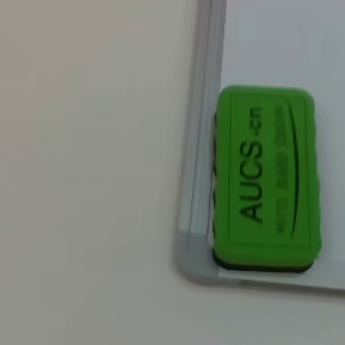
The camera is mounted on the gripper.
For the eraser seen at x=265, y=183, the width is 2.3 in.
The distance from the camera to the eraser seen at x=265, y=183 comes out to 15.9 in.
